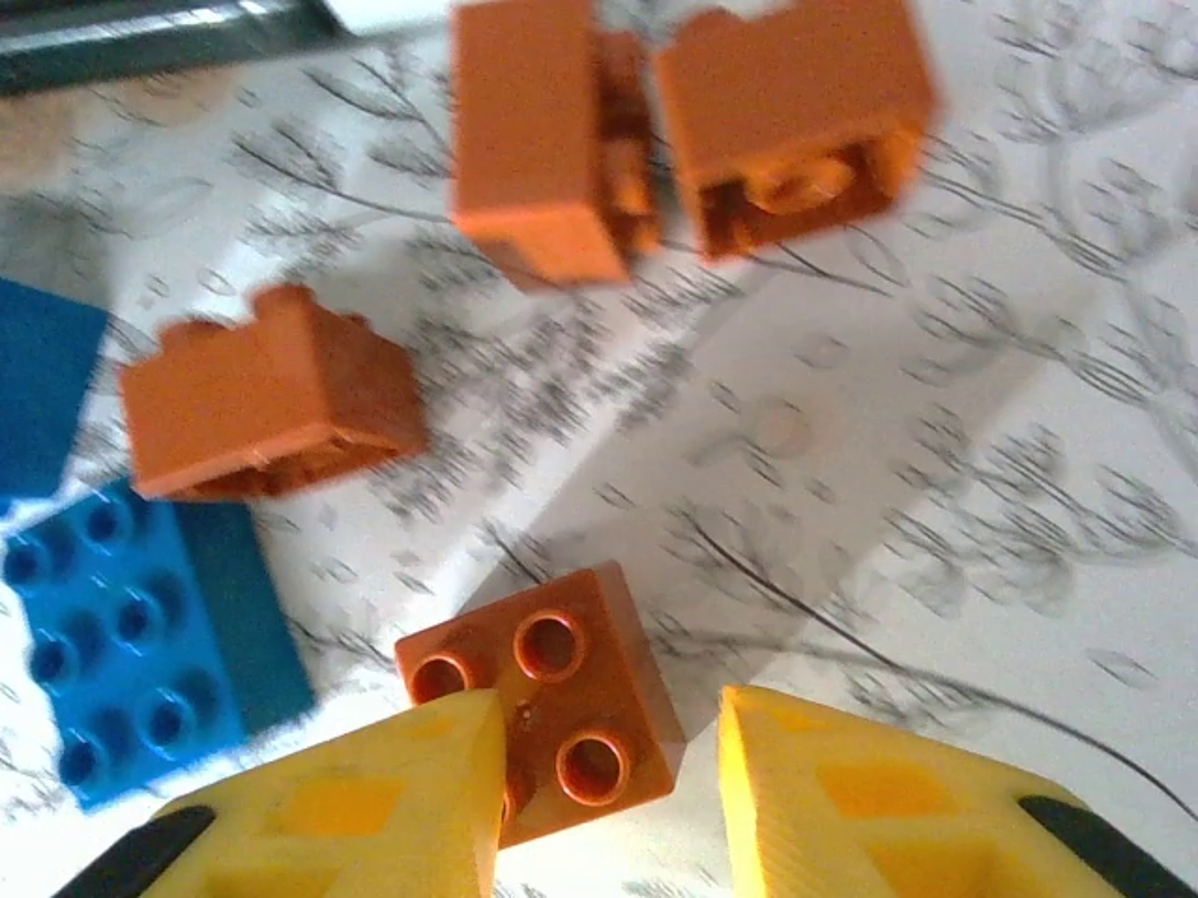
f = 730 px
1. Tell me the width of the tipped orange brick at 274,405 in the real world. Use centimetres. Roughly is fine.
4
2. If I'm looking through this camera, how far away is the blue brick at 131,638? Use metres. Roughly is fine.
0.11
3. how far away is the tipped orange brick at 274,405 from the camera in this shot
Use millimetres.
97
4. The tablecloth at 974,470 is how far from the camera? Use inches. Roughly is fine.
4
